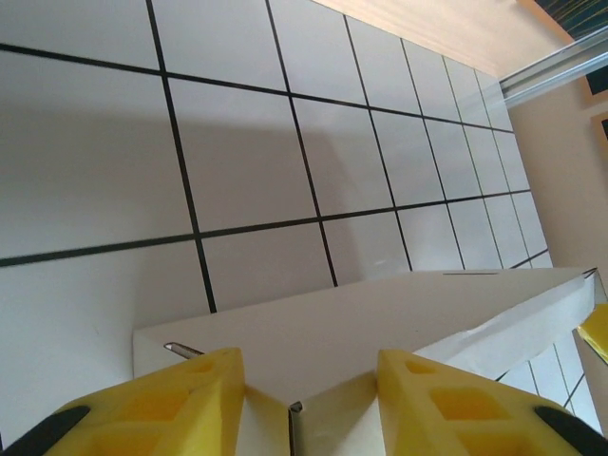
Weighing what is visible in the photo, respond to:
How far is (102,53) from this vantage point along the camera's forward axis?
0.202 m

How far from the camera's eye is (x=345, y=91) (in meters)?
0.339

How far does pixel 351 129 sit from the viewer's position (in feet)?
1.094

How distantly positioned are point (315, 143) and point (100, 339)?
0.202 metres

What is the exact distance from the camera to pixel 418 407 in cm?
6.4

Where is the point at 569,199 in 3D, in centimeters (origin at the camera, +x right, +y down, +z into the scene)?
(43.6, -4.9, 60.7)

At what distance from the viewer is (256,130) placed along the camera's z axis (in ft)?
0.858

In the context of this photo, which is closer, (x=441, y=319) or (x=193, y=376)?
(x=193, y=376)

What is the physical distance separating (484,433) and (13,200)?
0.192 meters

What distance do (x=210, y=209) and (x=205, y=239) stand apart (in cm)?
1.9

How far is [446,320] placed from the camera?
0.139m

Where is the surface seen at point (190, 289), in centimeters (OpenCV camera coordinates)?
(-6.1, 3.3, 20.6)

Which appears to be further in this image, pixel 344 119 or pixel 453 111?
pixel 453 111

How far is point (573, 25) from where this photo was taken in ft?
1.655

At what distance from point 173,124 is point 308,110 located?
119mm

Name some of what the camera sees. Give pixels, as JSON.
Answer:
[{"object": "box", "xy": [380, 328]}]

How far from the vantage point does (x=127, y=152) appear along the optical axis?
0.656ft

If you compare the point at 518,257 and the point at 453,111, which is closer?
the point at 453,111
